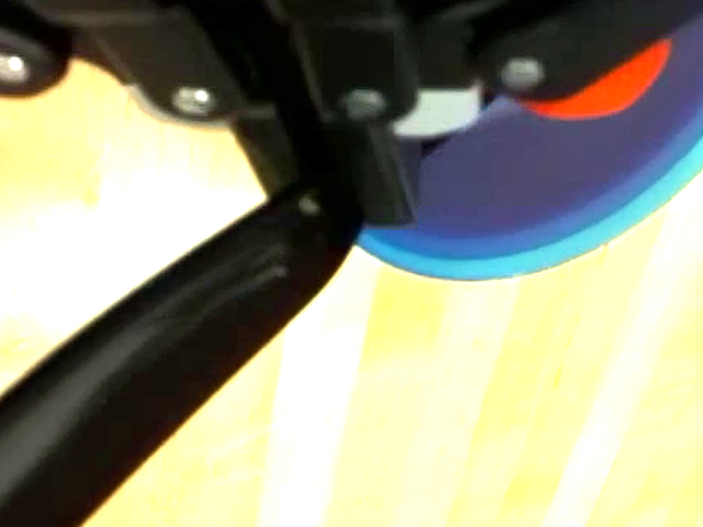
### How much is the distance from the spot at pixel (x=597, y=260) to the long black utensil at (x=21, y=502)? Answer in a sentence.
The direct distance between the spot at pixel (x=597, y=260) and the long black utensil at (x=21, y=502) works out to 29.1cm.

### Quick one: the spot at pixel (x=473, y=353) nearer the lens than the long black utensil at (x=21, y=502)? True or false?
false

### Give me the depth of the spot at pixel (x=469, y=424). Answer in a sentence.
Relative to the camera, the spot at pixel (x=469, y=424) sits at a depth of 40.2cm.

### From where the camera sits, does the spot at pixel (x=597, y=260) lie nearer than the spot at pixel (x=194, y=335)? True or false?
false

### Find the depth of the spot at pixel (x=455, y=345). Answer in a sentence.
From the viewpoint of this photo, the spot at pixel (x=455, y=345) is 36.9cm away.

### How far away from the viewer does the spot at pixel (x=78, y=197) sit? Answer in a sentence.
The estimated depth of the spot at pixel (x=78, y=197) from the camera is 27.6cm.

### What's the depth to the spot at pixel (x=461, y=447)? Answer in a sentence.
From the viewpoint of this photo, the spot at pixel (x=461, y=447) is 41.0cm away.

